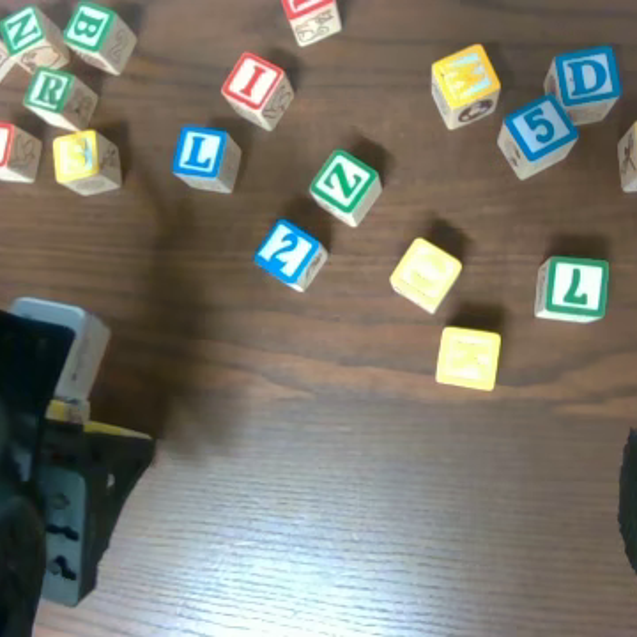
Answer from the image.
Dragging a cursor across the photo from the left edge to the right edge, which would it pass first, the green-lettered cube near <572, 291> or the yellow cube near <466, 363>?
the yellow cube
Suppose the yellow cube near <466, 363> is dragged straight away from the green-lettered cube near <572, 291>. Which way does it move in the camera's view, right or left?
left
